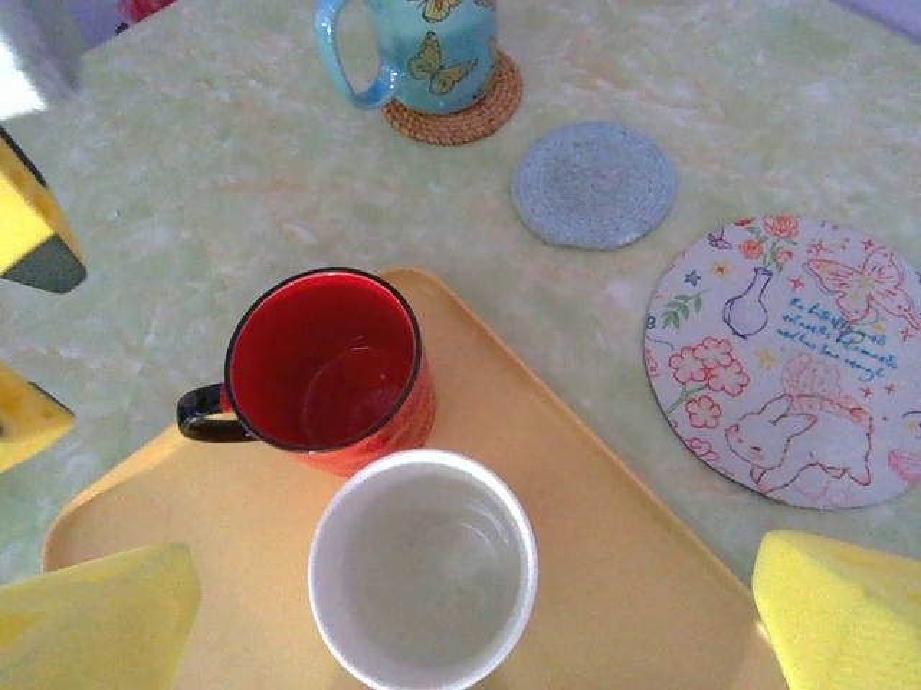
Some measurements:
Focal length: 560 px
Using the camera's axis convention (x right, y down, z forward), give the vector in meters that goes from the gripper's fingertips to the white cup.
(-0.022, 0.080, 0.189)
